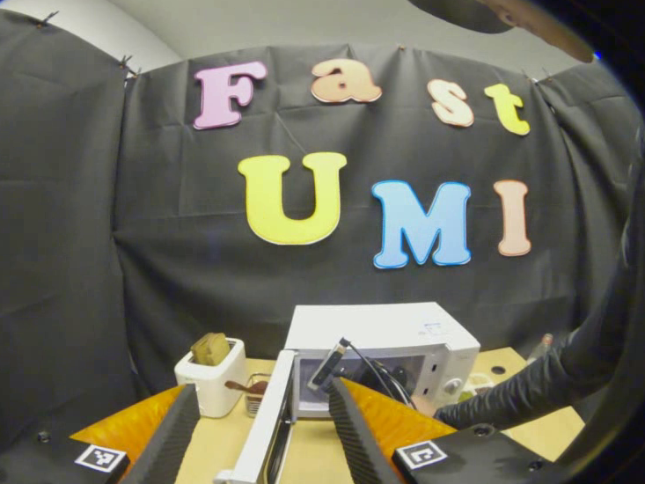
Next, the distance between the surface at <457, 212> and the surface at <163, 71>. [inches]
50.6 in
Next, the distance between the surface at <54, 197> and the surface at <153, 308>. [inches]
22.1 in
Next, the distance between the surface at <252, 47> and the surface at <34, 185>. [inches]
38.2 in
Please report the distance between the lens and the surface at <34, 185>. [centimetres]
44.3 cm
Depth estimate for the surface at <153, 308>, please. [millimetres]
839 mm
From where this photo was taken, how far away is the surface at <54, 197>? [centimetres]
51.8 cm
